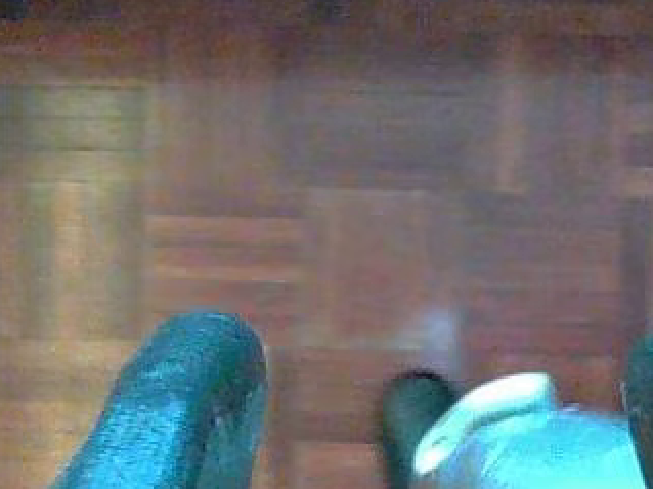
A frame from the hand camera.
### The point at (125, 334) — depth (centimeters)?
67.3

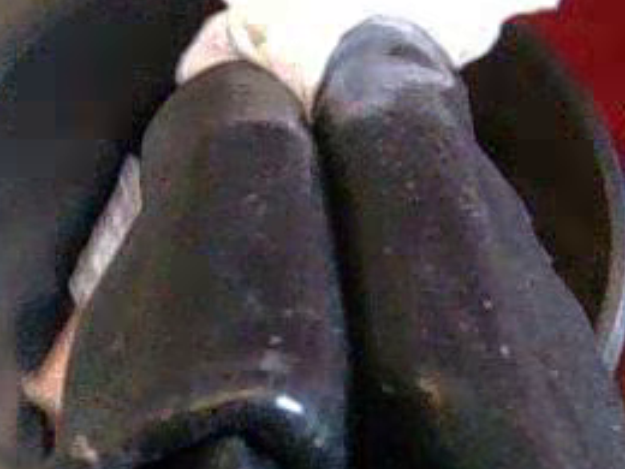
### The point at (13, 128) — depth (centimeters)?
42.4

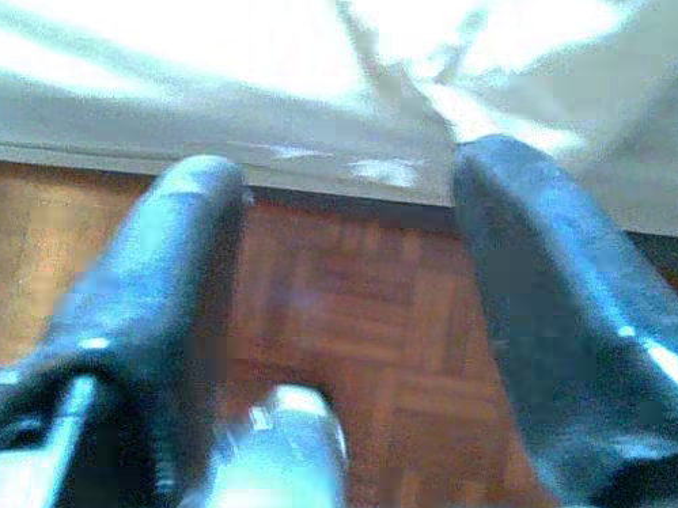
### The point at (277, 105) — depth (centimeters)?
28.8

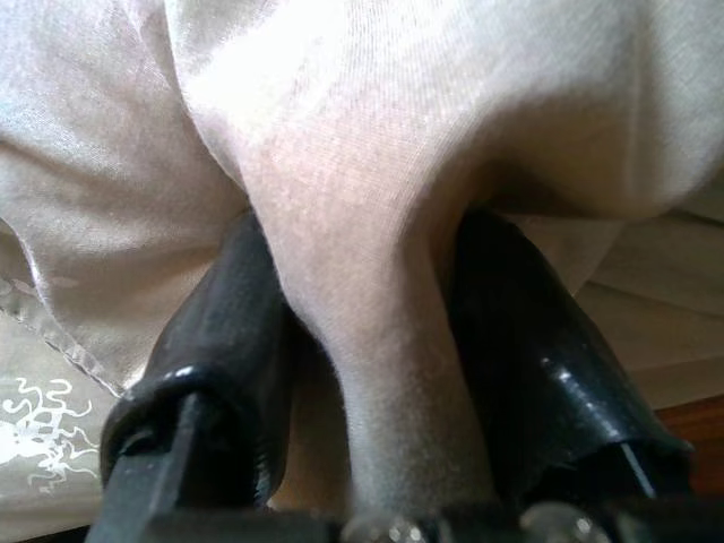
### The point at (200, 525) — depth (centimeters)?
5.1

